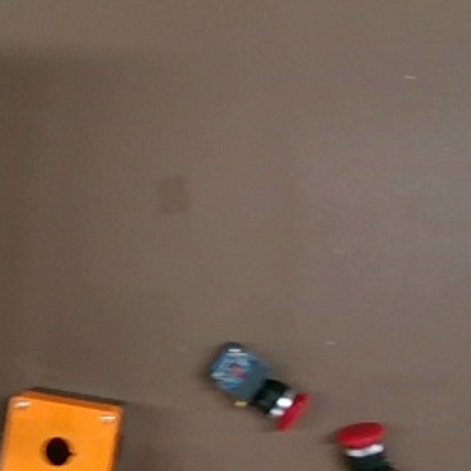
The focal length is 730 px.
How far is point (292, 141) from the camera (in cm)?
58.8
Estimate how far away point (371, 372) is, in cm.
59.4
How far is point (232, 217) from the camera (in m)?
0.59
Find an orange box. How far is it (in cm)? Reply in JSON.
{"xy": [60, 440], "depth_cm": 53.7}
